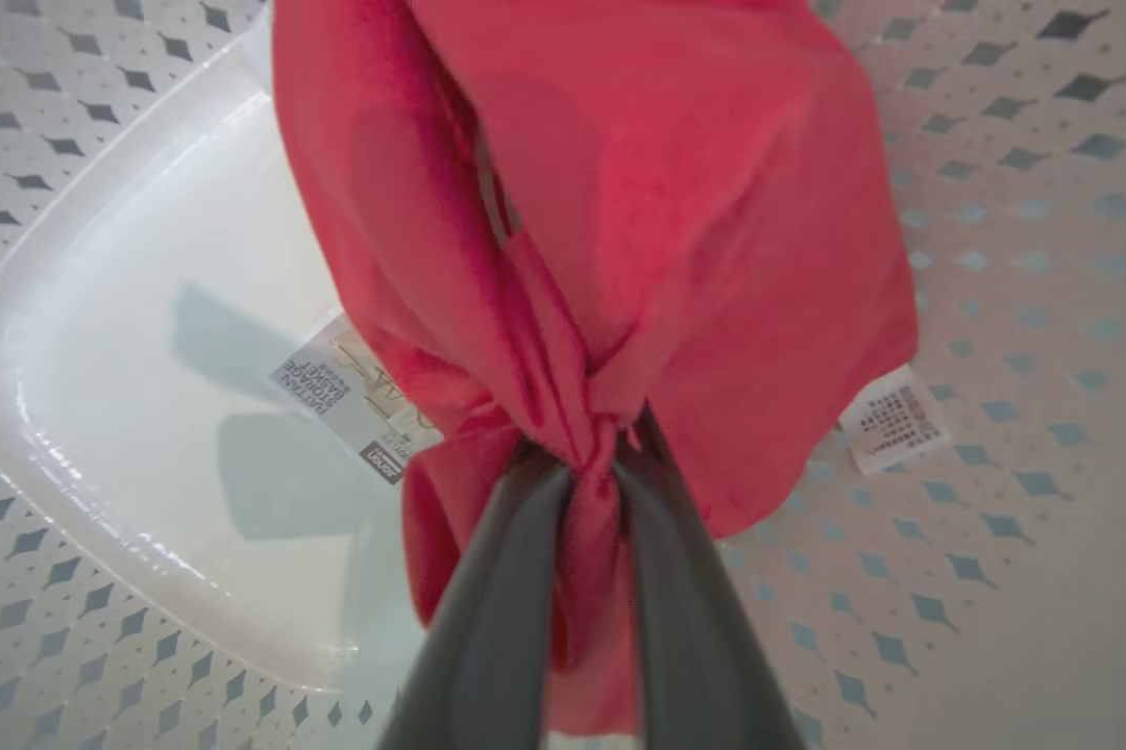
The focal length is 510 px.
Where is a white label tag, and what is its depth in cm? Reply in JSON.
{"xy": [895, 428], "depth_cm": 16.0}
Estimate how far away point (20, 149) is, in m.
0.101
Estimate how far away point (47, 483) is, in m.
0.140
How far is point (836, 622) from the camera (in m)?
0.136
